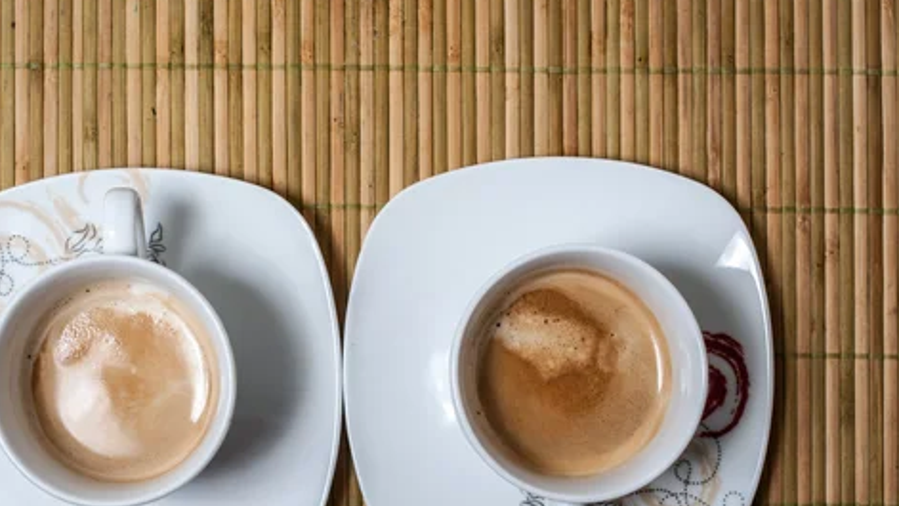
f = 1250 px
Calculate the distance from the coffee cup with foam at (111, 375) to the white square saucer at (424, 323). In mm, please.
I'd say 97mm.
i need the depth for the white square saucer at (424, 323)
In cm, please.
Estimated at 38.5cm.
